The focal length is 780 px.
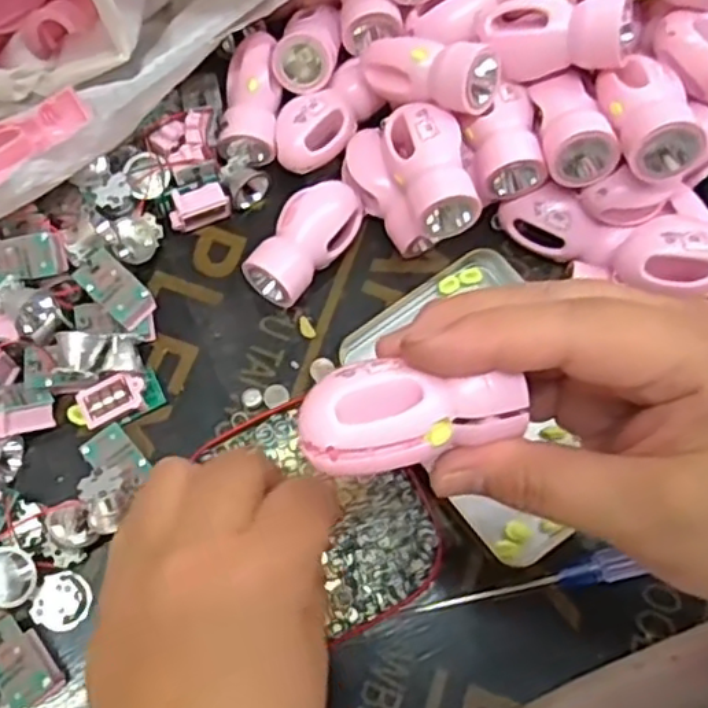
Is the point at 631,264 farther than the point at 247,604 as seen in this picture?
Yes

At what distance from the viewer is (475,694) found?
33.1 centimetres

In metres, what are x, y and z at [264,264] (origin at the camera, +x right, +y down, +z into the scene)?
(-0.042, -0.041, 0.357)

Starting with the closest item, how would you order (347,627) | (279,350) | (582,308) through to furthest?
(582,308) < (347,627) < (279,350)

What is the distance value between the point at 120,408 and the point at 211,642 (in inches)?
5.39

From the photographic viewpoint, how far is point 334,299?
0.38m

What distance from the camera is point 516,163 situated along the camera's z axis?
1.199 feet

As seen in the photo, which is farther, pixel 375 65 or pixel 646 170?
pixel 375 65

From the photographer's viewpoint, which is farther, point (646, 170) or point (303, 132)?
point (303, 132)

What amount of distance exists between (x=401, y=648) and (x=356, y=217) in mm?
196

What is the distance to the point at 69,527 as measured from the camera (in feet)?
1.08

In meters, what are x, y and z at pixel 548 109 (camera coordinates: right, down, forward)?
(0.088, -0.112, 0.366)

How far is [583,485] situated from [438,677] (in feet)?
0.47

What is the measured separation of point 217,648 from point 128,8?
281 mm

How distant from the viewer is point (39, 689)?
30.1cm

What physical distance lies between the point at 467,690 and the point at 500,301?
17.8cm

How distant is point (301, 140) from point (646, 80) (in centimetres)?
15.5

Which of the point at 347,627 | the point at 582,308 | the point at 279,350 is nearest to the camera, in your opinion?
the point at 582,308

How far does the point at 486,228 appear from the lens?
40.4cm

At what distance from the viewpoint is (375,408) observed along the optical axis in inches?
9.08

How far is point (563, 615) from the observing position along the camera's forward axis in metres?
0.34

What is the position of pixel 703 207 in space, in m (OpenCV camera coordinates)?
(0.162, -0.069, 0.385)

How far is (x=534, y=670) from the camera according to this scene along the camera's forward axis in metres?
0.34
